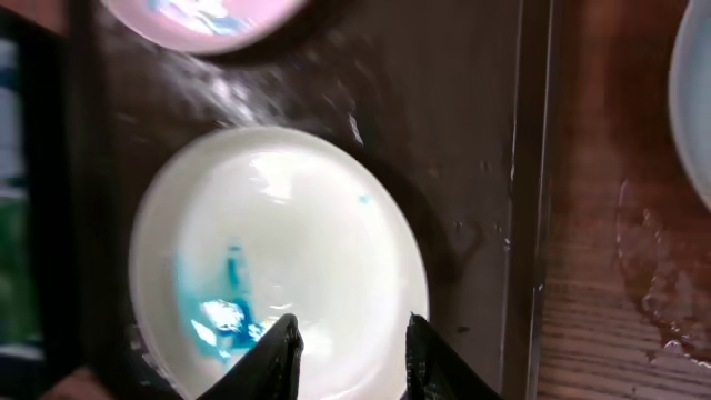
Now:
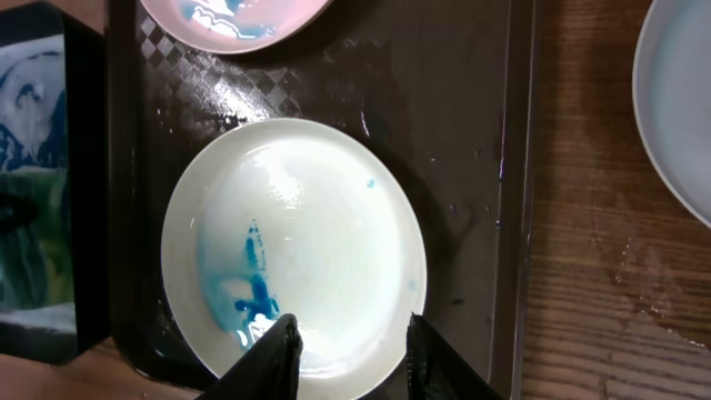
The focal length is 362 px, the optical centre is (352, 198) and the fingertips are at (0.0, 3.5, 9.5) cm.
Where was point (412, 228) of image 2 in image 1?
[410, 250]
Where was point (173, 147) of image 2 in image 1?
[144, 156]
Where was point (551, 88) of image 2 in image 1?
[571, 87]
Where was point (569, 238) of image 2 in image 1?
[589, 260]
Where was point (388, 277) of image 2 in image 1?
[385, 302]
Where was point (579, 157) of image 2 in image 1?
[602, 167]
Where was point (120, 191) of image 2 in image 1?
[87, 200]
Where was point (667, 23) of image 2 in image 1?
out of view
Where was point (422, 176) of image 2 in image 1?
[423, 189]
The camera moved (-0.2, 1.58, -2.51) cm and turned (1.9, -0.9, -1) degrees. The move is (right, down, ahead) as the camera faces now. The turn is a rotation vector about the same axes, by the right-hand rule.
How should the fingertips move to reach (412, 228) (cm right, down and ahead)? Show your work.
Match in image 1: (410, 250)
Lens distortion: small
Without the rotation = (410, 250) rotated by (-1.9, 0.9, 1) degrees = (415, 264)
Parallax in y = 264 − 228 = 36 px
Pixels from centre = 264 − 198 = 66 px
Depth = (focal length × move down − pixels from centre × move ahead) / parallax = (362 × 1.58 − 66 × (-2.51)) / 36 = (571.96 − (-165.66)) / 36 = 737.62 / 36 = 20.5 cm
Right of the camera = (x − centre x) × depth / focal length = (412 − 352) × 20.5 / 362 = 3.4 cm
Down from the camera = (y − centre y) × depth / focal length = (228 − 198) × 20.5 / 362 = 1.7 cm
Offset = (right, down, depth) − fingertips = (3.4, 1.7, 20.5) − (0.0, 3.5, 9.5) = (3.4, -1.8, 11.0) cm
If I closed now, would that point be between the fingertips? no
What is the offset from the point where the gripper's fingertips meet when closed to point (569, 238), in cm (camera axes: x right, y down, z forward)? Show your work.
Match in image 1: (589, 260)
Lens distortion: small
Without the rotation = (589, 260) rotated by (-1.9, 0.9, 1) degrees = (598, 277)
Parallax in y = 277 − 238 = 39 px
Pixels from centre = 277 − 198 = 79 px
Depth = (focal length × move down − pixels from centre × move ahead) / parallax = (362 × 1.58 − 79 × (-2.51)) / 39 = (571.96 − (-198.29)) / 39 = 770.25 / 39 = 19.8 cm
Right of the camera ≈ 12.1 cm
Down from the camera ≈ 2.2 cm
Offset = (right, down, depth) − fingertips = (12.1, 2.2, 19.8) − (0.0, 3.5, 9.5) = (12.1, -1.3, 10.3) cm
If I closed now, would that point be between the fingertips? no
